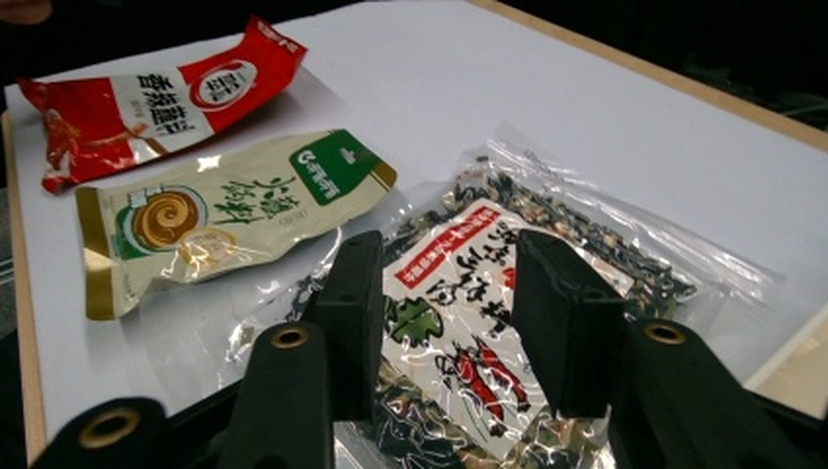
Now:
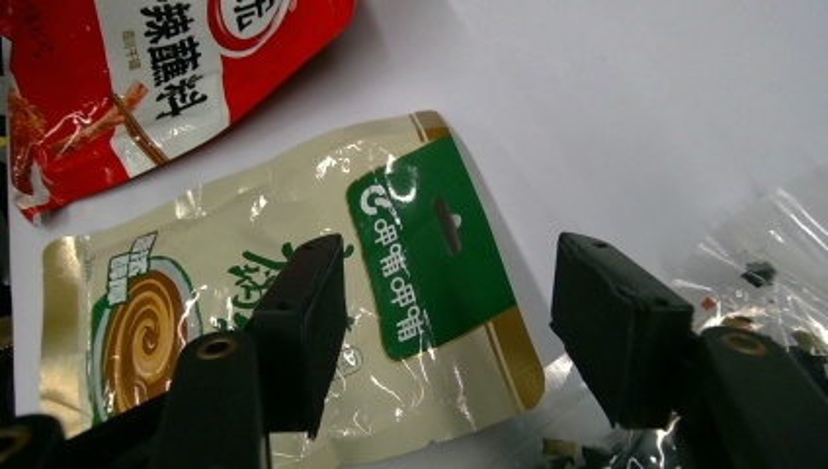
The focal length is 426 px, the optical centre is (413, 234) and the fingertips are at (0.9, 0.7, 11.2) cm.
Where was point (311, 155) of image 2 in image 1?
[266, 146]
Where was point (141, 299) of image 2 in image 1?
[159, 202]
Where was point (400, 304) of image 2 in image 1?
[326, 188]
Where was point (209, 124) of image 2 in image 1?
[199, 134]
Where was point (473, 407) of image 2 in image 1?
[367, 202]
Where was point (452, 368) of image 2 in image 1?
[355, 196]
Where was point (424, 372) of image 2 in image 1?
[340, 204]
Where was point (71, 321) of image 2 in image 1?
[99, 224]
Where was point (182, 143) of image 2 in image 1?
[180, 143]
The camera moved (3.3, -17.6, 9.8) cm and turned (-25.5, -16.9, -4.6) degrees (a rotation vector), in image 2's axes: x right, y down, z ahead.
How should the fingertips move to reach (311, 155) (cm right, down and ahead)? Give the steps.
Same point in image 1: (266, 146)
Lens distortion: small
Corrected for the turn = (266, 146) rotated by (25.5, 16.9, 4.6) degrees = (399, -86)
Parallax in y = -86 - 155 = -241 px
Pixels from centre = -86 - 234 = -320 px
Depth = (focal length * move down - pixels from centre * move ahead) / parallax = (426 * (-17.6) - (-320) * 9.8) / (-241) = (-7497.6 - (-3136)) / (-241) = -4361.6 / (-241) = 18.1 cm
Right of the camera = (x - centre x) * depth / focal length = (311 - 413) * 18.1 / 426 = -4.3 cm
Down from the camera = (y - centre y) * depth / focal length = (155 - 234) * 18.1 / 426 = -3.4 cm
Offset = (right, down, depth) - fingertips = (-4.3, -3.4, 18.1) - (0.9, 0.7, 11.2) = (-5.2, -4.1, 6.9) cm
Would the fingertips close on that exact spot? no
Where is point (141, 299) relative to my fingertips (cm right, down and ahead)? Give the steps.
Same point in image 1: (159, 202)
Lens distortion: small
Corrected for the turn = (159, 202) rotated by (25.5, 16.9, 4.6) degrees = (296, -10)
Parallax in y = -10 - 299 = -309 px
Pixels from centre = -10 - 234 = -244 px
Depth = (focal length * move down - pixels from centre * move ahead) / parallax = (426 * (-17.6) - (-244) * 9.8) / (-309) = (-7497.6 - (-2391.2)) / (-309) = -5106.4 / (-309) = 16.5 cm
Right of the camera = (x - centre x) * depth / focal length = (141 - 413) * 16.5 / 426 = -10.5 cm
Down from the camera = (y - centre y) * depth / focal length = (299 - 234) * 16.5 / 426 = 2.5 cm
Offset = (right, down, depth) - fingertips = (-10.5, 2.5, 16.5) - (0.9, 0.7, 11.2) = (-11.4, 1.8, 5.3) cm
Would the fingertips close on that exact spot? no
